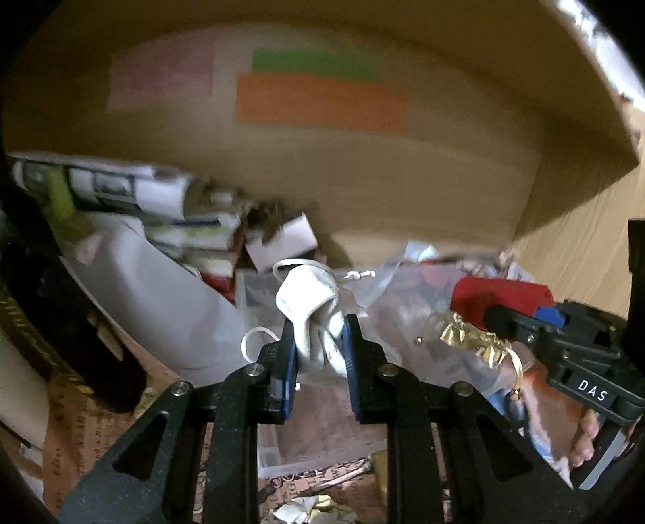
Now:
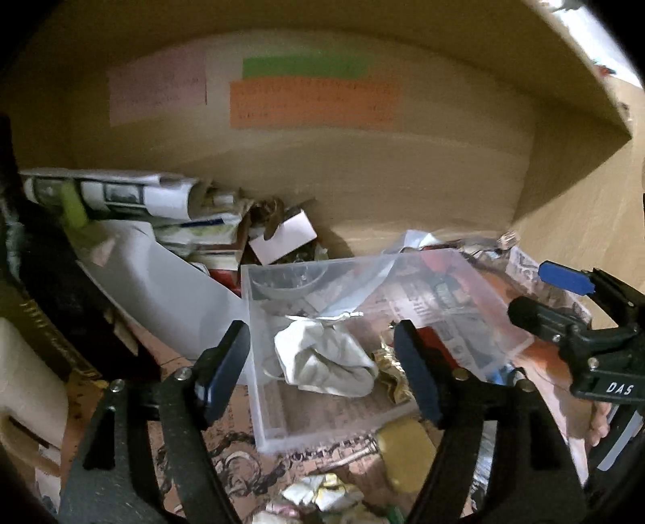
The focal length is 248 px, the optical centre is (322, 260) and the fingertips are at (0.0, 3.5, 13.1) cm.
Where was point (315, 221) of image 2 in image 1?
[316, 227]
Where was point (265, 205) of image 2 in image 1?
[265, 208]
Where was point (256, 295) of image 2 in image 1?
[250, 303]
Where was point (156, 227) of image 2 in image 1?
[147, 225]
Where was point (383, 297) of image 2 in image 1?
[380, 312]
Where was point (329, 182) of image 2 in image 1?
[333, 186]
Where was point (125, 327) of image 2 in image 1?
[109, 331]
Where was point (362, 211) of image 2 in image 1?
[365, 219]
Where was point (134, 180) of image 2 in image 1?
[126, 171]
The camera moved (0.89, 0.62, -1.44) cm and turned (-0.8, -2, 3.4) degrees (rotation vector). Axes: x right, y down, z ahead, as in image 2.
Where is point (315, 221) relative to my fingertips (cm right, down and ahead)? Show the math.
Same point in image 1: (316, 227)
Lens distortion: small
Corrected for the turn = (316, 227) rotated by (0.8, 2, -3.4) degrees = (323, 224)
Disparity in x = 323 - 315 = 8 px, too small to triangulate
Estimated depth ≈ 35.3 cm
Right of the camera = (x - centre x) · depth / focal length = (315 - 322) · 35.3 / 248 = -1.0 cm
Down from the camera = (y - centre y) · depth / focal length = (221 - 260) · 35.3 / 248 = -5.6 cm
From the fingertips = (right, down, depth) - fingertips = (-1.0, -5.6, 35.3) - (0.0, 3.5, 13.1) = (-1.0, -9.1, 22.2) cm
Between the fingers? no
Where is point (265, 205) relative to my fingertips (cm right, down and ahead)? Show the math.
Same point in image 1: (265, 208)
Lens distortion: small
Corrected for the turn = (265, 208) rotated by (0.8, 2, -3.4) degrees = (271, 208)
Disparity in x = 271 - 265 = 6 px, too small to triangulate
Estimated depth ≈ 29.6 cm
Right of the camera ≈ -7.0 cm
Down from the camera ≈ -6.8 cm
From the fingertips = (right, down, depth) - fingertips = (-7.0, -6.8, 29.6) - (0.0, 3.5, 13.1) = (-7.0, -10.3, 16.5) cm
Between the fingers? no
